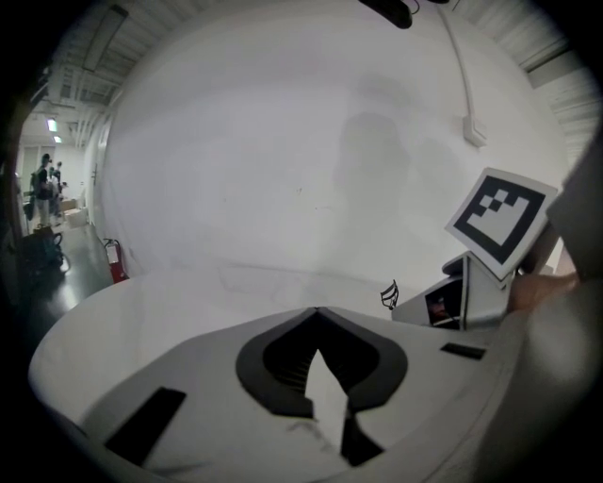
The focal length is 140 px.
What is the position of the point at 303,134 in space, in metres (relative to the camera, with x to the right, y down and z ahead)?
(-0.014, -0.285, 0.338)

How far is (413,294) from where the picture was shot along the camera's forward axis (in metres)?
0.36

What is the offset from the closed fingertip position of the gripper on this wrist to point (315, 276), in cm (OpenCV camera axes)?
(0.9, 5.1, 26.6)

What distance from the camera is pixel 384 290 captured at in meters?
0.37

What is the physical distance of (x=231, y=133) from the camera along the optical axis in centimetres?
35.4

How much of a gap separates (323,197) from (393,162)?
0.22 meters

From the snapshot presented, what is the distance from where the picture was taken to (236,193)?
391 mm

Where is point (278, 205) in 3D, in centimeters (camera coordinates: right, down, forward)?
(-8.5, -9.3, 38.5)

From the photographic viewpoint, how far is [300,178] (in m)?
0.36

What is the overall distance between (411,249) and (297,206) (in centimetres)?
35.6

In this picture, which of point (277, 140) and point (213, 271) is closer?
point (213, 271)

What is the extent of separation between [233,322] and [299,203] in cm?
31.0

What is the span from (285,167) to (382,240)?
335mm

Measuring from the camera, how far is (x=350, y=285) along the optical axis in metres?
0.37

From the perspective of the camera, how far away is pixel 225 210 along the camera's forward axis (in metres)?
0.40

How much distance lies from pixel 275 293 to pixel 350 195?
302 millimetres

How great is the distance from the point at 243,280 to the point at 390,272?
0.40 m

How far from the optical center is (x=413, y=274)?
37.9 cm

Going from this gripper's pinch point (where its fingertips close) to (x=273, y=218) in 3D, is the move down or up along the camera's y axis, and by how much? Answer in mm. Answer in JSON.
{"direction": "up", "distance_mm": 110}

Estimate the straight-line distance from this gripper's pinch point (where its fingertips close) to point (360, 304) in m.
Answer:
0.23

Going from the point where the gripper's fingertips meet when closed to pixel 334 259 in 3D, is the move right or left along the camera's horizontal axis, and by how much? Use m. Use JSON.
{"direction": "right", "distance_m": 0.066}

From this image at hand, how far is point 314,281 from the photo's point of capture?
352 mm

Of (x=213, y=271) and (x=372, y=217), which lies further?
(x=372, y=217)

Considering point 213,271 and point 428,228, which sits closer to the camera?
point 213,271

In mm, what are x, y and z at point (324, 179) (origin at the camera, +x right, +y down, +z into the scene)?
(42, -156, 359)
